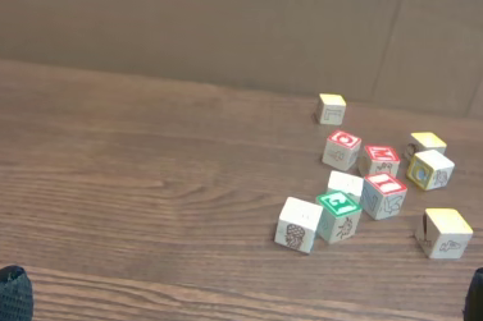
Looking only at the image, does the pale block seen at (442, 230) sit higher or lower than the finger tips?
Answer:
In the image, the pale block seen at (442, 230) appears higher than the finger tips.
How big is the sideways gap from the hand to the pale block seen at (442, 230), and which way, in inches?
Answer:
Just about 6.4 in right.
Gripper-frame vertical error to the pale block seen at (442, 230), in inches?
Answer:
Move 5.5 in down.
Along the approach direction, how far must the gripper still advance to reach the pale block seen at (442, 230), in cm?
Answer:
Roughly 20.1 cm.
